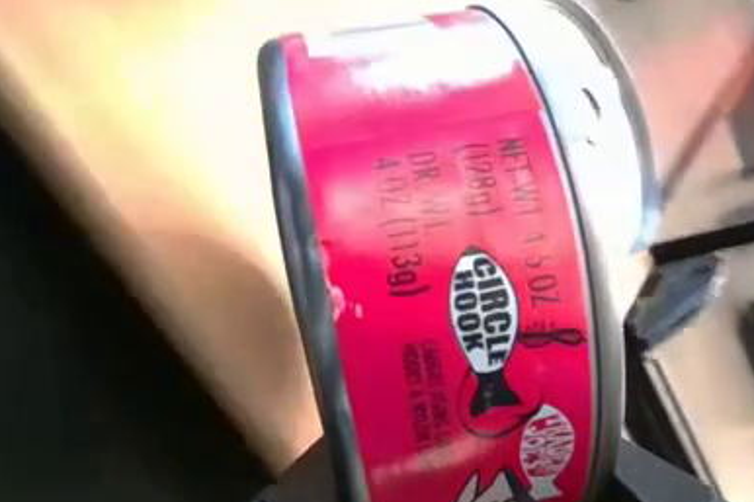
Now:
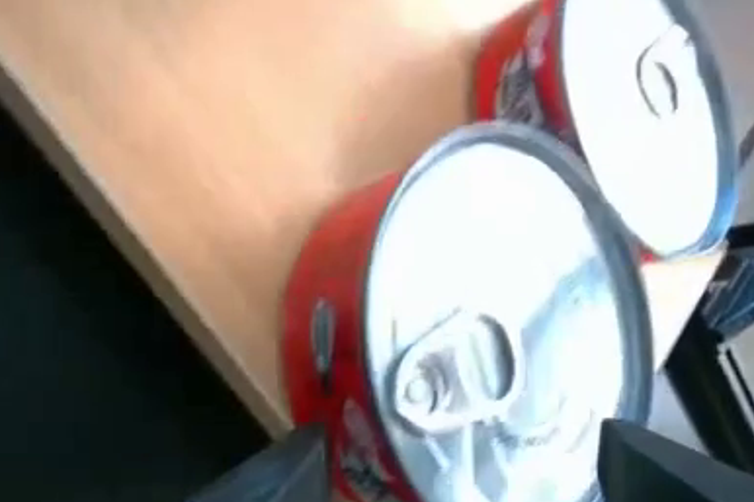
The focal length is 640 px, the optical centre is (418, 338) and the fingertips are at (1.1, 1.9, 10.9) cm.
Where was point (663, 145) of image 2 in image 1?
[597, 165]
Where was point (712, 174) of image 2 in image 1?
[635, 189]
